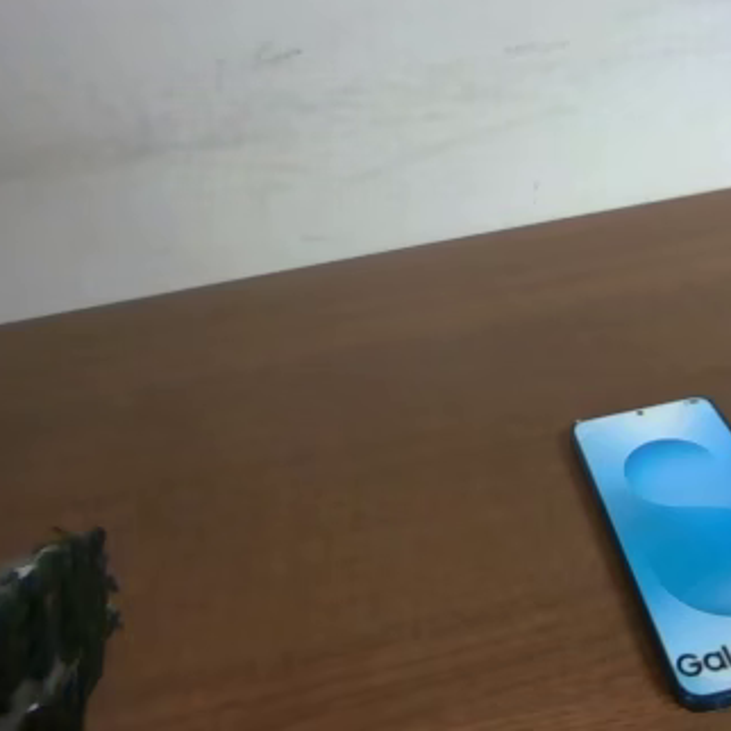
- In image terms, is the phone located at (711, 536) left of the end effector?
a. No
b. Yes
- a.
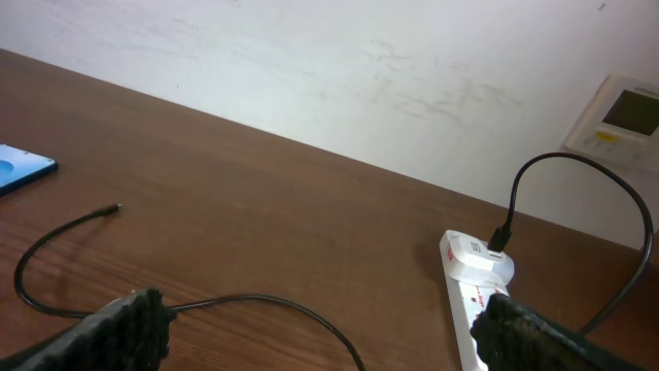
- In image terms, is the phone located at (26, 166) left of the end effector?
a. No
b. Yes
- b.
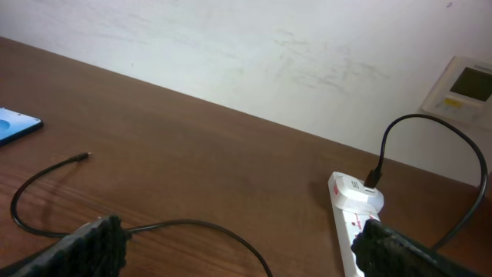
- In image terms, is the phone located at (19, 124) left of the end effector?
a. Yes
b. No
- a.
